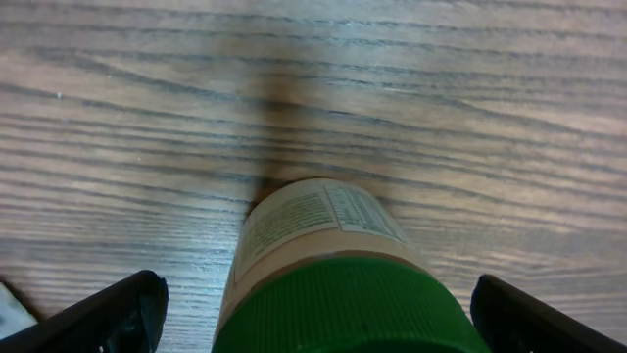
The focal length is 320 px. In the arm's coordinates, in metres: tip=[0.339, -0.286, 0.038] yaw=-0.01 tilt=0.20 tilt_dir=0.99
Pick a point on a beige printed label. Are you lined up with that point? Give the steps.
Beige printed label: at (313, 221)
Going straight down, the gripper lands at: (301, 227)
Gap right in the picture ≈ 0.002 m
Gap up in the picture ≈ 0.020 m
Picture right, in the arm's axes = (cos(yaw), sin(yaw)) = (cos(-0.01), sin(-0.01)) = (1.000, -0.010)
Picture up, in the arm's axes = (-sin(yaw), cos(yaw)) = (0.010, 1.000)
Move = gap right × picture right + gap up × picture up = 0.002 × (1.000, -0.010) + 0.020 × (0.010, 1.000) = (0.002, 0.020) m
New position = tip + move = (0.339, -0.286) + (0.002, 0.020) = (0.341, -0.266) m
Distance to move = √(0.002² + 0.020²) = 0.02010 m
Lined up (within 0.02 m)? 0.02010 ≥ 0.02, so no
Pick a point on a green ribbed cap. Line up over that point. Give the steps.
Green ribbed cap: at (344, 306)
Going straight down, the gripper lands at: (301, 227)
Gap right in the picture ≈ 0.004 m
Gap up in the picture ≈ 0.016 m (measured parallel to the ground, though from here the point appears below the landing spot)
Picture right, in the arm's axes = (cos(yaw), sin(yaw)) = (cos(-0.01), sin(-0.01)) = (1.000, -0.010)
Picture up, in the arm's axes = (-sin(yaw), cos(yaw)) = (0.010, 1.000)
Move = gap right × picture right + gap up × picture up = 0.004 × (1.000, -0.010) + 0.016 × (0.010, 1.000) = (0.004, 0.016) m
New position = tip + move = (0.339, -0.286) + (0.004, 0.016) = (0.343, -0.270) m
Distance to move = √(0.004² + 0.016²) = 0.016 m
Already lined up (within 0.02 m)? 0.016 < 0.02, so yes
